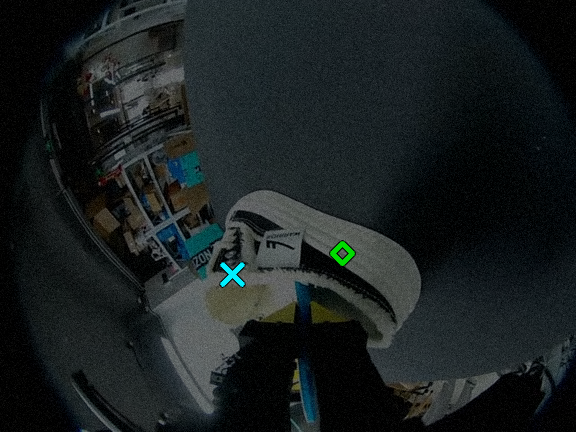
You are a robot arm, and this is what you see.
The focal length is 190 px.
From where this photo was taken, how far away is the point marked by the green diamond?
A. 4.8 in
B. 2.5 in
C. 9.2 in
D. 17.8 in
A
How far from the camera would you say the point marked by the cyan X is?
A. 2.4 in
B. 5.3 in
B
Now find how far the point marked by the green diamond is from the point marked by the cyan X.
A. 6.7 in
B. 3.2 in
B
